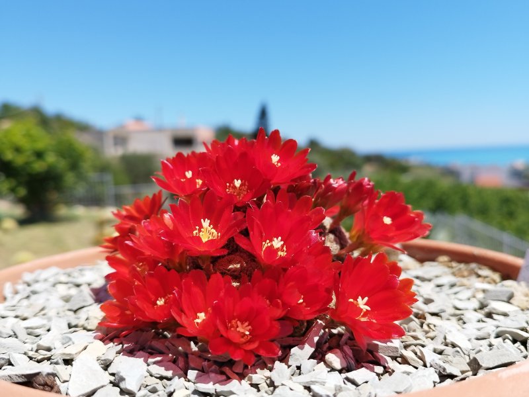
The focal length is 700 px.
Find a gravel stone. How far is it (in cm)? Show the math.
Position in the image: (492, 359)
Edge pixels: (468, 363), (520, 356)
Size in the image = √((520 - 468)² + (363 - 356)²) = 52 px
Physical size ≈ 2.2 cm
Depth = focal length · physical size / size in the image = 700 · 2.2 / 52 = 29.6 cm
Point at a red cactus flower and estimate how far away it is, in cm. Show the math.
Position in the image: (371, 298)
Edge pixels: (362, 257), (380, 339)
Size in the image = √((380 - 362)² + (339 - 257)²) = 84 px
Physical size ≈ 3.5 cm
Depth = focal length · physical size / size in the image = 700 · 3.5 / 84 = 29.2 cm
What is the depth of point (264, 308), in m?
0.287
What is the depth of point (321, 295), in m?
0.290
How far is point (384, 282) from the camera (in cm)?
29.3
